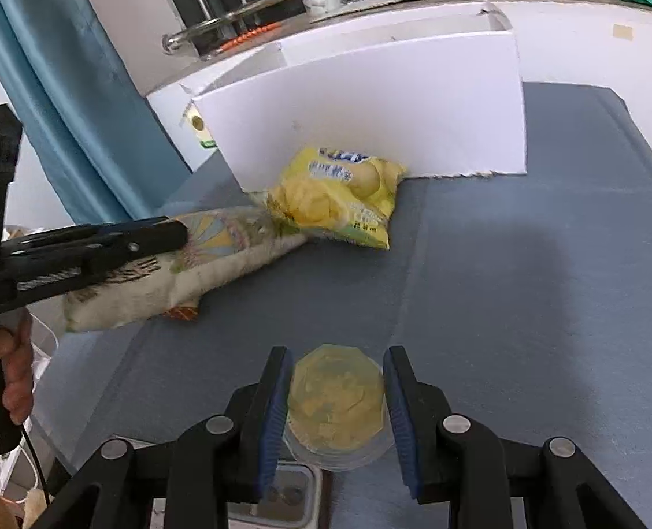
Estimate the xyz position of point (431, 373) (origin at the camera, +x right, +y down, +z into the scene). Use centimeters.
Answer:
(5.3, 5.5, 16.9)

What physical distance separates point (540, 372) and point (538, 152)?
20.6 centimetres

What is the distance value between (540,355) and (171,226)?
0.221 meters

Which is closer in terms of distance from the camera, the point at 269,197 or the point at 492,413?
the point at 492,413

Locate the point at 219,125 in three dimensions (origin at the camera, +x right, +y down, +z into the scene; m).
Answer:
(-0.102, -0.133, 0.311)

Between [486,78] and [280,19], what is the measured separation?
39.74 inches

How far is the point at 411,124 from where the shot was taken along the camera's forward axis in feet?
0.827

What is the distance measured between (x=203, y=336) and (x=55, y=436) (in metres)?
0.176

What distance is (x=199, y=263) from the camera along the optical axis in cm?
21.7

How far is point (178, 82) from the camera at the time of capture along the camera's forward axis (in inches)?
23.34

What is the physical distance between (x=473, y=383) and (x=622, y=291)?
10.8 cm

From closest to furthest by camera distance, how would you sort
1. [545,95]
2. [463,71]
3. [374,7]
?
[463,71], [545,95], [374,7]

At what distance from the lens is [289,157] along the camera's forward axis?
12.47 inches

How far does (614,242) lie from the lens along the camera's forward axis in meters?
0.175

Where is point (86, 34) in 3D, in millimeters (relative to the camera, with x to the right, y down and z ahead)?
(-484, -463, 482)

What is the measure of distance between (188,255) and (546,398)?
21.7 centimetres

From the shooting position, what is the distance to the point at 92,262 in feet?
0.499

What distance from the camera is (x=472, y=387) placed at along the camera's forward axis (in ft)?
0.511

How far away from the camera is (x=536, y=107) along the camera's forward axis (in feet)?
1.047

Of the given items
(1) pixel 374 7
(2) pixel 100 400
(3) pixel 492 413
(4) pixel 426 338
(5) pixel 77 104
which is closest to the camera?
(3) pixel 492 413

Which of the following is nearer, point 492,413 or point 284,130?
point 492,413

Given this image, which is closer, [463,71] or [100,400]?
[463,71]

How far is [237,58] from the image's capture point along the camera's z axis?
51.5 cm
